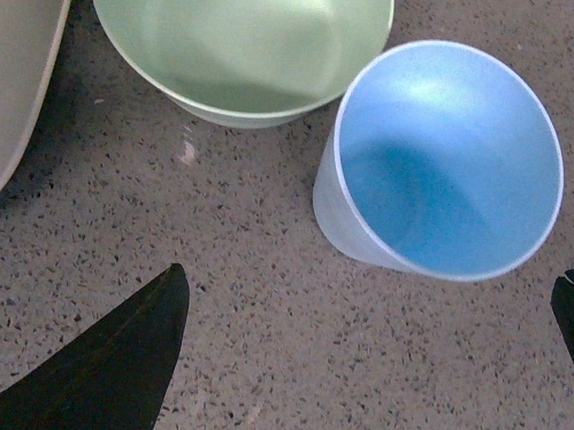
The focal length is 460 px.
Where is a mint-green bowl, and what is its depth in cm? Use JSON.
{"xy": [251, 10], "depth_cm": 22.4}
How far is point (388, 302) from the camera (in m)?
0.208
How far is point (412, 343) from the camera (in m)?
0.206
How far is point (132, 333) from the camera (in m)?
0.076
